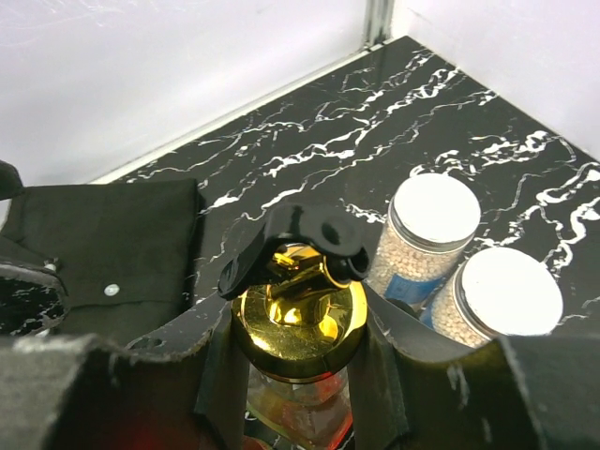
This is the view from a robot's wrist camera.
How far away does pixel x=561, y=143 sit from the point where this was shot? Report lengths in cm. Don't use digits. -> forty-six centimetres
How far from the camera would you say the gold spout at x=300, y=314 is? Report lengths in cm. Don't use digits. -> ten centimetres
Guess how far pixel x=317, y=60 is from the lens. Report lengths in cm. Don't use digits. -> fifty-nine centimetres
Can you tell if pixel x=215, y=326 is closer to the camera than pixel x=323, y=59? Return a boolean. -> true
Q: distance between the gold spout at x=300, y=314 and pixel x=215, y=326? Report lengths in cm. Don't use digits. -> two centimetres
